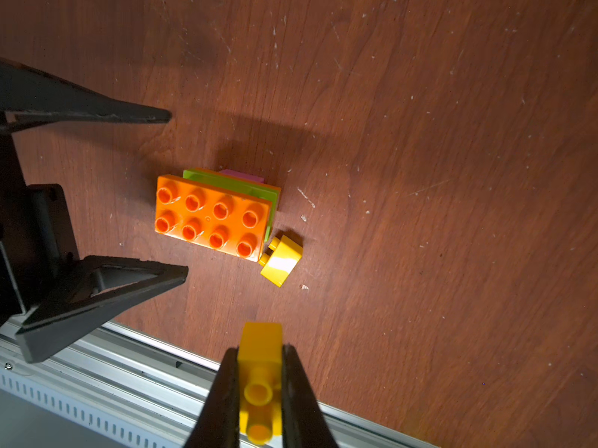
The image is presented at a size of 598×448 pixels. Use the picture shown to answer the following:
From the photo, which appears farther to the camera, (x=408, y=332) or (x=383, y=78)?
(x=408, y=332)

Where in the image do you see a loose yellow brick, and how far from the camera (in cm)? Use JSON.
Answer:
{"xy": [281, 261], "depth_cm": 19.1}

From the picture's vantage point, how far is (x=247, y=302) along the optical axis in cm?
22.1

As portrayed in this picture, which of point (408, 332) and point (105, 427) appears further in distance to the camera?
point (105, 427)

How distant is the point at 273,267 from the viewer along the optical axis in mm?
193

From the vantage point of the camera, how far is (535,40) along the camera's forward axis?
0.160m

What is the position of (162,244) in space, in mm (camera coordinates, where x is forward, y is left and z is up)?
(211, 124, -17)

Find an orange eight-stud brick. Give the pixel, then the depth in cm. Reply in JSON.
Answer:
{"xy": [213, 216], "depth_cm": 14.2}

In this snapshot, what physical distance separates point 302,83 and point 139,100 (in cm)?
12.5

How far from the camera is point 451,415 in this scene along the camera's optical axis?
0.239 metres

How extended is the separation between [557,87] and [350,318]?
18.7 centimetres

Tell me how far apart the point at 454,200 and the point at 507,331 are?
0.342 ft

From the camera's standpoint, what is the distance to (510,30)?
16.0 cm

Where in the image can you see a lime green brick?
[255,190]

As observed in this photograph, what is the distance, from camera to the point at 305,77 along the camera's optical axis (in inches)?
6.67

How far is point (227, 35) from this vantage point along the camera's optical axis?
16.4cm

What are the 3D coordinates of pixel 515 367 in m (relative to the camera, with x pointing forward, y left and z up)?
(0.220, -0.162, -0.101)

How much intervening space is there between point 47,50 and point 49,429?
41.7 centimetres

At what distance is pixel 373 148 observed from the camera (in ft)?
0.590
